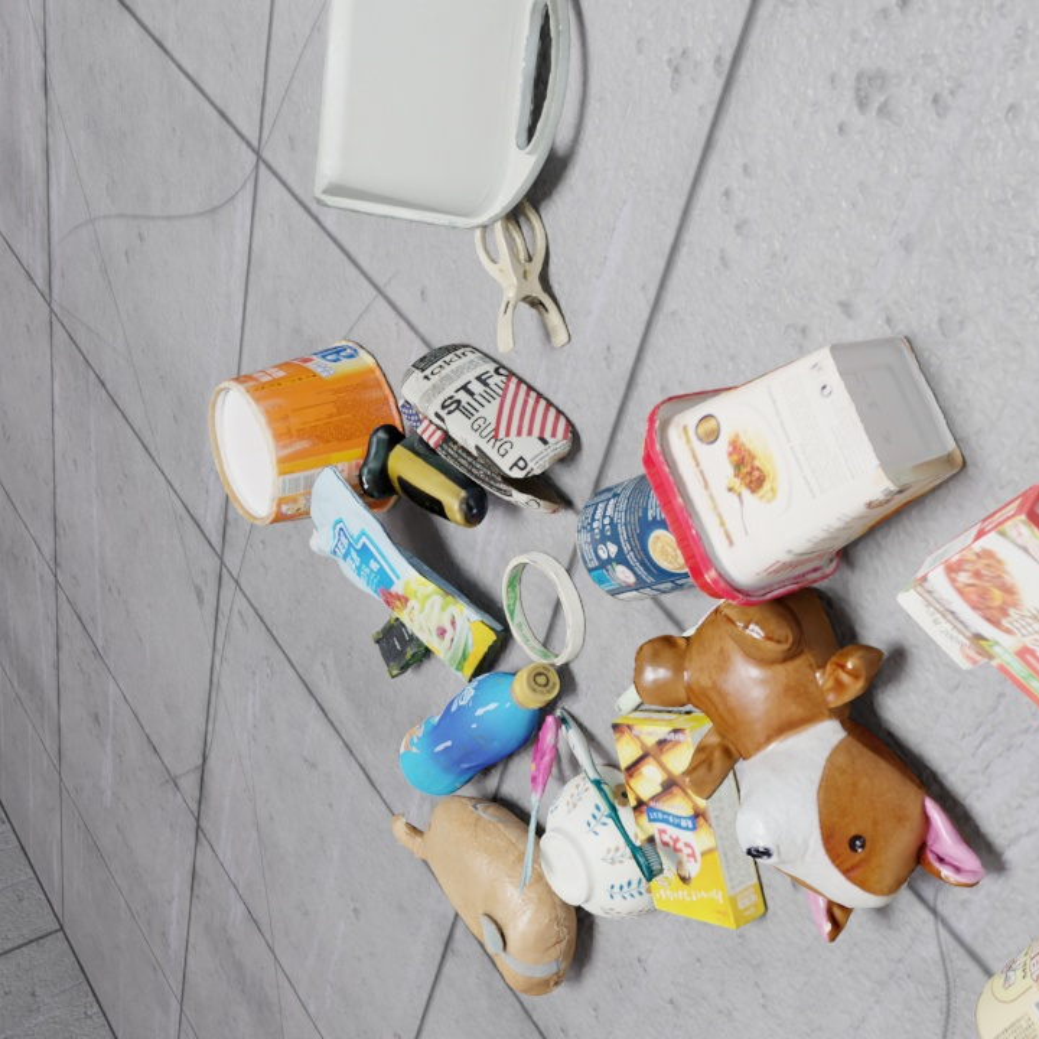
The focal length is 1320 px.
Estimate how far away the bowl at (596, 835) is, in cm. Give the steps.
Opposite edges: (602, 765), (603, 918)
Physical size ≈ 11.1 cm
Apparent size = √((603 − 602)² + (918 − 765)²) = 153 px
Distance from the camera = focal length × physical size / apparent size = 1320 × 11.1 / 153 = 95.8 cm
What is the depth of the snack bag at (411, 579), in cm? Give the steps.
Opposite edges: (311, 496), (486, 662)
Physical size ≈ 19.1 cm
Apparent size = √((486 − 311)² + (662 − 496)²) = 241 px
Distance from the camera = focal length × physical size / apparent size = 1320 × 19.1 / 241 = 104.6 cm
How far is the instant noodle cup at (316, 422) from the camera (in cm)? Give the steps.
Opposite edges: (214, 463), (397, 402)
Physical size ≈ 16.0 cm
Apparent size = √((397 − 214)² + (463 − 402)²) = 193 px
Distance from the camera = focal length × physical size / apparent size = 1320 × 16.0 / 193 = 109.4 cm
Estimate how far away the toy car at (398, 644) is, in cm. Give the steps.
Opposite edges: (383, 623), (421, 663)
Physical size ≈ 4.6 cm
Apparent size = √((421 − 383)² + (663 − 623)²) = 55 px
Distance from the camera = focal length × physical size / apparent size = 1320 × 4.6 / 55 = 110.4 cm
